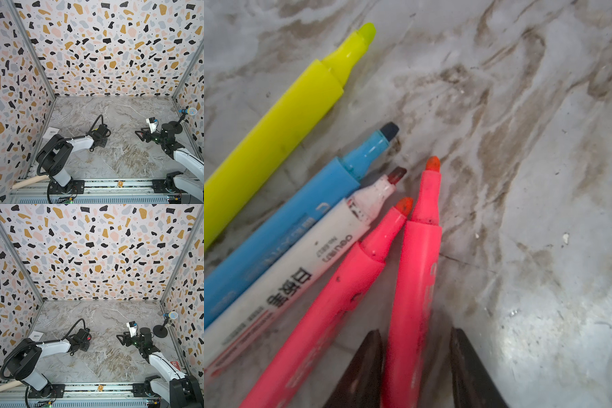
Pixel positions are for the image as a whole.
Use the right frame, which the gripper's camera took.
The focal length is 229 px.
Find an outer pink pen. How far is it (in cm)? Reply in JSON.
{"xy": [417, 264], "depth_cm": 8.5}
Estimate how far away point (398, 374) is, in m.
0.084
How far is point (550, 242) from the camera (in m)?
0.096
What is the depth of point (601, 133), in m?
0.096
